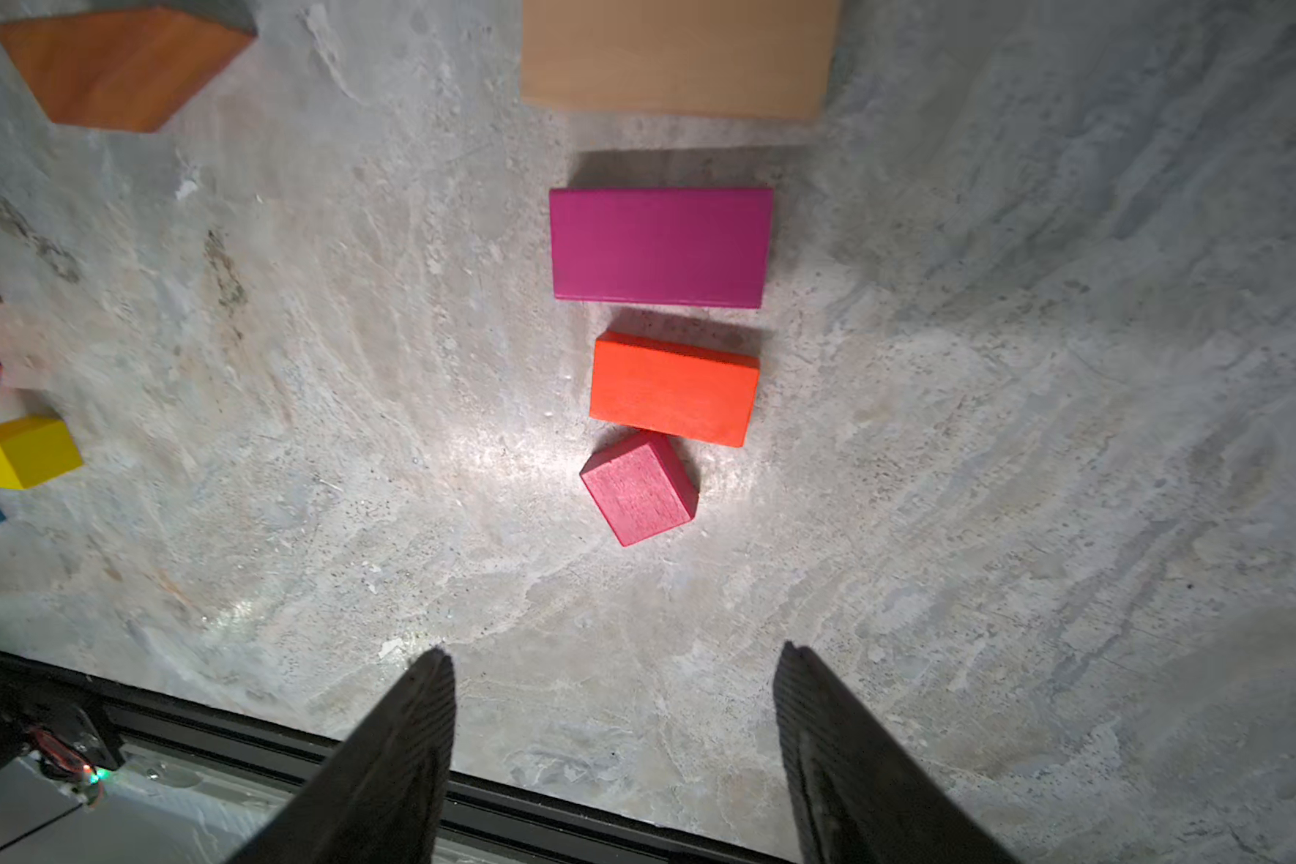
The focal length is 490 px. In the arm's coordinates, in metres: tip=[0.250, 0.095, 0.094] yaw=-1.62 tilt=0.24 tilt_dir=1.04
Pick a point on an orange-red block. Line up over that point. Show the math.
Orange-red block: at (674, 387)
Spot straight below the gripper: (658, 509)
Gap right in the picture ≈ 0.004 m
Gap up in the picture ≈ 0.040 m
Picture right, in the arm's axes = (cos(yaw), sin(yaw)) = (cos(-1.62), sin(-1.62)) = (-0.049, -0.999)
Picture up, in the arm's axes = (-sin(yaw), cos(yaw)) = (0.999, -0.049)
Move = gap right × picture right + gap up × picture up = 0.004 × (-0.049, -0.999) + 0.040 × (0.999, -0.049) = (0.040, -0.006) m
New position = tip + move = (0.250, 0.095) + (0.040, -0.006) = (0.290, 0.089) m
Length of the move = √(0.040² + (-0.006)²) = 0.040 m
Already lined up (within 0.02 m)? 0.040 ≥ 0.02, so no
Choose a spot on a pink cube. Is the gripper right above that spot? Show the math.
Pink cube: at (639, 488)
Spot straight below the gripper: (658, 509)
Gap right in the picture ≈ -0.006 m
Gap up in the picture ≈ 0.007 m
Picture right, in the arm's axes = (cos(yaw), sin(yaw)) = (cos(-1.62), sin(-1.62)) = (-0.049, -0.999)
Picture up, in the arm's axes = (-sin(yaw), cos(yaw)) = (0.999, -0.049)
Move = gap right × picture right + gap up × picture up = -0.006 × (-0.049, -0.999) + 0.007 × (0.999, -0.049) = (0.007, 0.006) m
New position = tip + move = (0.250, 0.095) + (0.007, 0.006) = (0.257, 0.101) m
Length of the move = √(0.007² + 0.006²) = 0.009 m
Lined up (within 0.02 m)? 0.009 < 0.02, so yes
